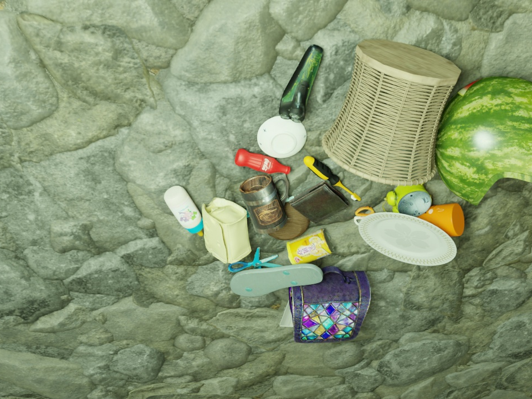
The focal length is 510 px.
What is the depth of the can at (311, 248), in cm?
125.7
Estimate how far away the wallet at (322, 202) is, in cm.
117.2
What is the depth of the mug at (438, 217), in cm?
123.7
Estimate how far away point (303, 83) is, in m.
0.935
